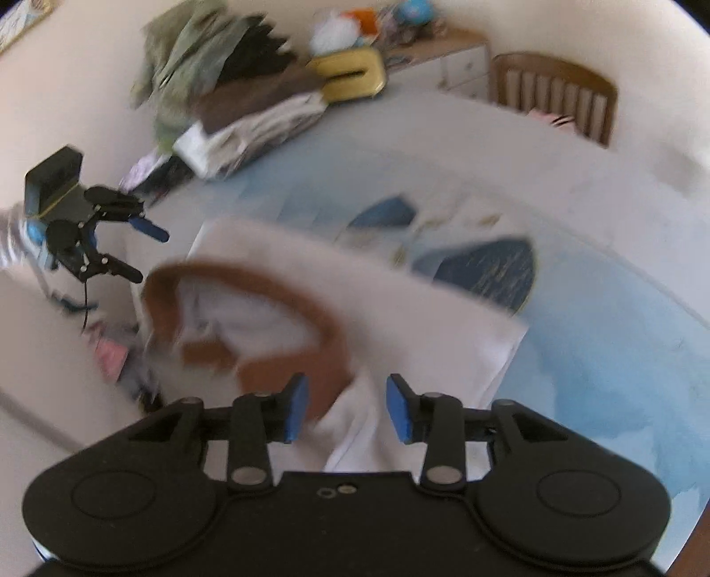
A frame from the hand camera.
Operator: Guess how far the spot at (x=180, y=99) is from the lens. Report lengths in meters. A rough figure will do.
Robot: 0.57 meters
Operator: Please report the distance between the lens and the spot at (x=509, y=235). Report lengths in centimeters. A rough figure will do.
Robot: 36 centimeters
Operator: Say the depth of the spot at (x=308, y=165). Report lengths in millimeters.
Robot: 563 millimeters
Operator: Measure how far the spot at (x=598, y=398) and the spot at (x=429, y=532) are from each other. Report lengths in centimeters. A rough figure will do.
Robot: 29 centimeters
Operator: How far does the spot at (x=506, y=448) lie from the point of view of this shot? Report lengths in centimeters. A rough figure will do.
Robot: 6 centimeters
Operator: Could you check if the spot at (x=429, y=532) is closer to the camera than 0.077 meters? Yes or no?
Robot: Yes
